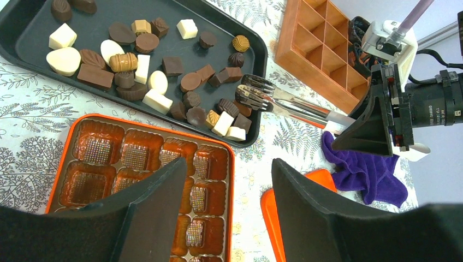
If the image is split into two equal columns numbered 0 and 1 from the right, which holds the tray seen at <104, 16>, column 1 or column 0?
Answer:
Column 1
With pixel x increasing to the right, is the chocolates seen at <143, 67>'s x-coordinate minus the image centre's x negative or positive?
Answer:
Negative
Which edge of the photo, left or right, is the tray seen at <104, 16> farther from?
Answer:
Right
